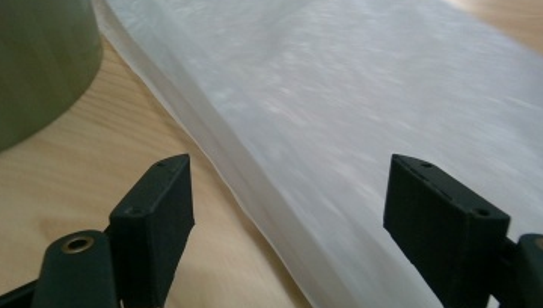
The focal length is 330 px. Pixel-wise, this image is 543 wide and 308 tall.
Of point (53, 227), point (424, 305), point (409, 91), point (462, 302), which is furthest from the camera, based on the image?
point (409, 91)

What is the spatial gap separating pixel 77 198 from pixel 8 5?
0.273 feet

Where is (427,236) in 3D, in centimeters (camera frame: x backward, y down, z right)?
(-8.3, 2.1, 3.9)

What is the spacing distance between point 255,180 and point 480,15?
0.22 m

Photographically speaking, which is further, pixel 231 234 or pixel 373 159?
pixel 373 159

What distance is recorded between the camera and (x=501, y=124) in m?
0.18

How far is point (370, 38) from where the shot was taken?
0.23m

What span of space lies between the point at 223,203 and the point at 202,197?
1.0cm

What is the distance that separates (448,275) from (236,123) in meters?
0.12

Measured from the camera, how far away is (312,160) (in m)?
0.16

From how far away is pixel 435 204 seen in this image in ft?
0.26

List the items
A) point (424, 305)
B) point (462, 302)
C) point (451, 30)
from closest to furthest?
point (462, 302), point (424, 305), point (451, 30)

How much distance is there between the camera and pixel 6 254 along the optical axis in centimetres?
12.6

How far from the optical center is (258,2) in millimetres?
255

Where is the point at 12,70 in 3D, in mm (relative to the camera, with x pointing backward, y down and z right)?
(-140, -37, -114)

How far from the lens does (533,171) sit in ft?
0.54

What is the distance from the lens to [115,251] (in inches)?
2.64

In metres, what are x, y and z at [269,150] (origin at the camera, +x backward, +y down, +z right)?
(-0.166, -0.002, -0.001)

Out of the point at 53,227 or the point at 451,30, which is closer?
the point at 53,227

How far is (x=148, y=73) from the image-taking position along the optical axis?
19.7 cm

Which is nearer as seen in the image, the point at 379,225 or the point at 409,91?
the point at 379,225

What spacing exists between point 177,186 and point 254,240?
0.203 feet
